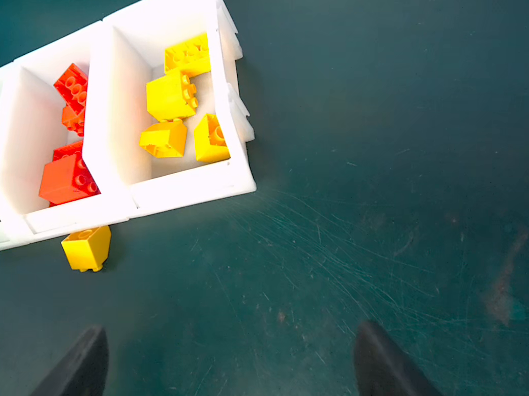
From the hand's current position, the bins located at 191,186 is to the left.
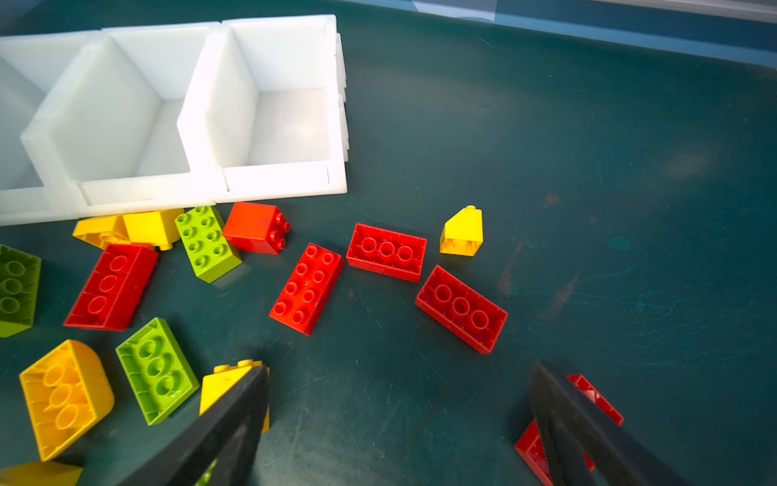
From the hand's current position, the containers located at 278,181 is to the left.
